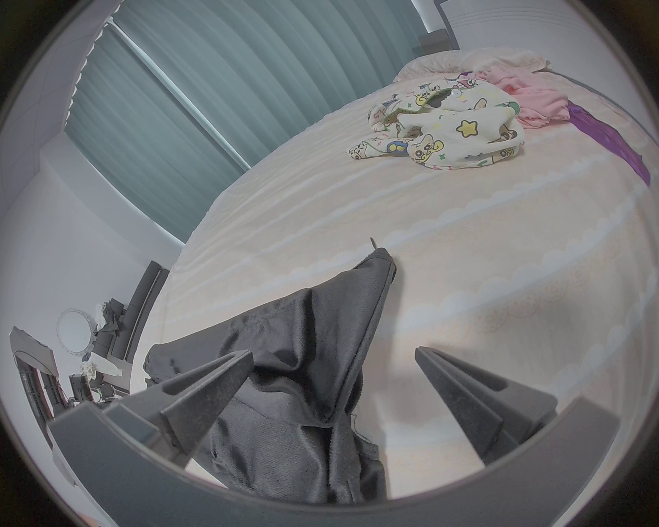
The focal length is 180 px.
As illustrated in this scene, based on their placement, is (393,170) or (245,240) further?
(245,240)

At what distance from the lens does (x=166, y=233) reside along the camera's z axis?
1.844 m

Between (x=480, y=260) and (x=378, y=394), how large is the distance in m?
0.124

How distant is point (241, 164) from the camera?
4.475 ft

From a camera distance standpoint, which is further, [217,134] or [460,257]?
[217,134]

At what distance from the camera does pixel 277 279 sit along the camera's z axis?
227 mm

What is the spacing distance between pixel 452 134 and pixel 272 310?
28.4 cm

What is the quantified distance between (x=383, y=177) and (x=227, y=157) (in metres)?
1.651

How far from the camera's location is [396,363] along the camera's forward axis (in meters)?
0.109

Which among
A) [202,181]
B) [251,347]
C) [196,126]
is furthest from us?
[202,181]

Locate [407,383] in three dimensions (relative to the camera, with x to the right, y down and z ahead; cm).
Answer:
(5.2, 7.9, 9.8)

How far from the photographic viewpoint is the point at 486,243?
0.115 meters

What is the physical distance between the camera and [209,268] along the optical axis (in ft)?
1.332

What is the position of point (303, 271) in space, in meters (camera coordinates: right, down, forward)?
(-0.030, 0.010, 0.208)

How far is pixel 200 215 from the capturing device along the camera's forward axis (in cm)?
174.3

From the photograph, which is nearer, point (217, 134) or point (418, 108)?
point (418, 108)

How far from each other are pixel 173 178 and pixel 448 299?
2246mm

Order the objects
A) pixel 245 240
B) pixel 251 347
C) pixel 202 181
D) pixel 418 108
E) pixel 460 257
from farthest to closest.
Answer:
pixel 202 181 → pixel 245 240 → pixel 418 108 → pixel 251 347 → pixel 460 257

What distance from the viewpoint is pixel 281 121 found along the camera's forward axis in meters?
1.121

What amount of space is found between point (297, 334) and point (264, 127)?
1.584 meters

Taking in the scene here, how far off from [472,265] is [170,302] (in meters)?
0.797

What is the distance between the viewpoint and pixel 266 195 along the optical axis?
468mm

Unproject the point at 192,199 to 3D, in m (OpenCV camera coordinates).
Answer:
(-1.467, -0.692, 1.566)
